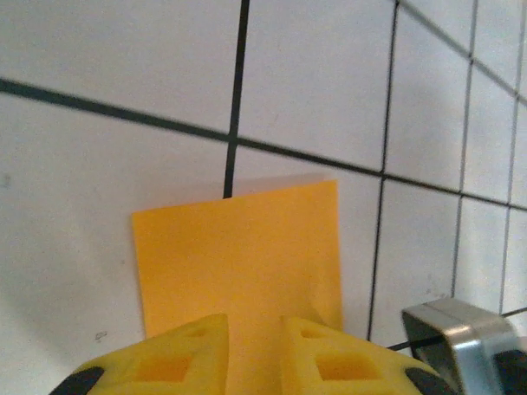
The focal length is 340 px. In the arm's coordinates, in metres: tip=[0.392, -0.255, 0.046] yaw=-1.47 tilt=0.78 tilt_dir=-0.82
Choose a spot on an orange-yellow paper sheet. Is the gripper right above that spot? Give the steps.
Orange-yellow paper sheet: at (252, 258)
Spot straight below the gripper: (190, 300)
Offset right in the image ≈ 0.027 m
Offset up in the image ≈ 0.012 m
Image right, in the arm's axes = (cos(yaw), sin(yaw)) = (cos(-1.47), sin(-1.47)) = (0.101, -0.995)
Image up, in the arm's axes = (-sin(yaw), cos(yaw)) = (0.995, 0.101)
Move = offset right × image right + offset up × image up = 0.027 × (0.101, -0.995) + 0.012 × (0.995, 0.101) = (0.015, -0.026) m
Goal = tip + move = (0.392, -0.255) + (0.015, -0.026) = (0.407, -0.281) m
Distance to move = √(0.015² + (-0.026)²) = 0.030 m
Lined up (within 0.02 m)? 0.030 ≥ 0.02, so no
